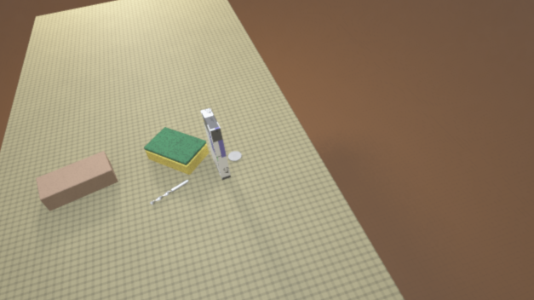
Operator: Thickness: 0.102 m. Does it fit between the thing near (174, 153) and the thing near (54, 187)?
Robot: no
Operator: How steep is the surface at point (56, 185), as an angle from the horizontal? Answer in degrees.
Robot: around 0°
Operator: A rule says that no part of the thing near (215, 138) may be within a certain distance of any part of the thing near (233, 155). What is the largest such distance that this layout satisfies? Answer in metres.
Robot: around 0.010 m
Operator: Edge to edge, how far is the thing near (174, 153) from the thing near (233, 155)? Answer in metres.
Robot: around 0.036 m
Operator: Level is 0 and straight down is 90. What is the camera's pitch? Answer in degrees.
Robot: around 44°
